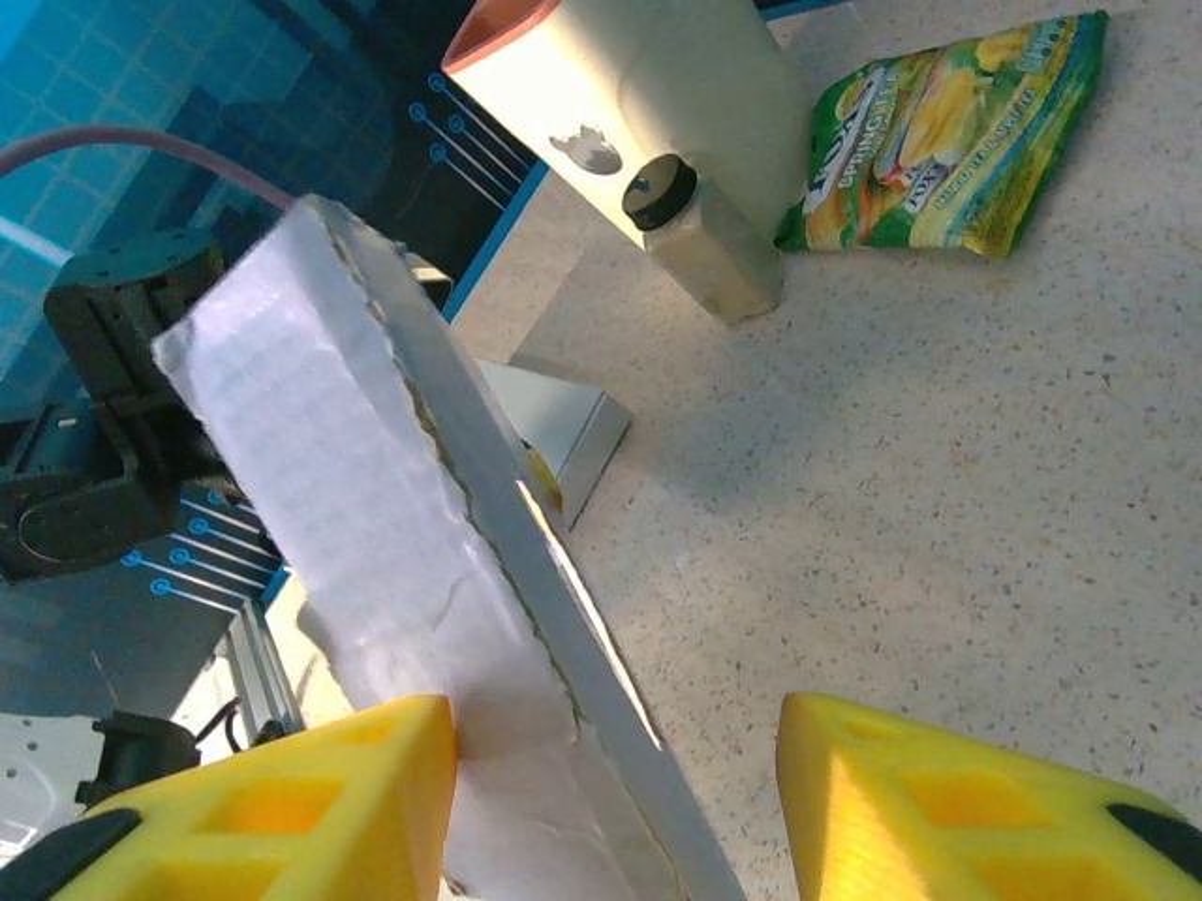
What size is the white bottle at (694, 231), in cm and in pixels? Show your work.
True span ≈ 11.2 cm
Edges: (638, 175), (772, 309)
Apparent span = √((772 − 638)² + (309 − 175)²) = 190 px
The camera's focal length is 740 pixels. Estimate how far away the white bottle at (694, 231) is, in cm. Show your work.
Distance from the camera = focal length × true span ÷ apparent span = 740 × 11.2 ÷ 190 = 43.6 cm
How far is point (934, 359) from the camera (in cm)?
35.5
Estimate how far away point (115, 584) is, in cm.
73.3
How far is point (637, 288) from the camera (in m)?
0.560
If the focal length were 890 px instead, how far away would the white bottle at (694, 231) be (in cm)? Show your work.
Distance from the camera = focal length × true span ÷ apparent span = 890 × 11.2 ÷ 190 = 52.5 cm
